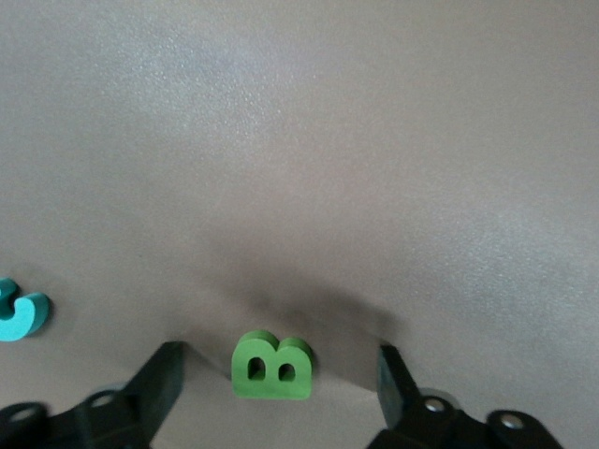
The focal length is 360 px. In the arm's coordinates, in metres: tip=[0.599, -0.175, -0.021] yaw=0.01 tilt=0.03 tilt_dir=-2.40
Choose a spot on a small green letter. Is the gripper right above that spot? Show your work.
Small green letter: at (269, 369)
Spot straight below the gripper: (279, 365)
Offset right in the image ≈ -0.002 m
Offset up in the image ≈ 0.011 m
Image right, in the arm's axes = (cos(yaw), sin(yaw)) = (cos(0.01), sin(0.01)) = (1.000, 0.010)
Image up, in the arm's axes = (-sin(yaw), cos(yaw)) = (-0.010, 1.000)
Move = offset right × image right + offset up × image up = -0.002 × (1.000, 0.010) + 0.011 × (-0.010, 1.000) = (-0.002, 0.011) m
Goal = tip + move = (0.599, -0.175) + (-0.002, 0.011) = (0.597, -0.164) m
Length of the move = √((-0.002)² + 0.011²) = 0.011 m
Lined up (within 0.02 m)? 0.011 < 0.02, so yes
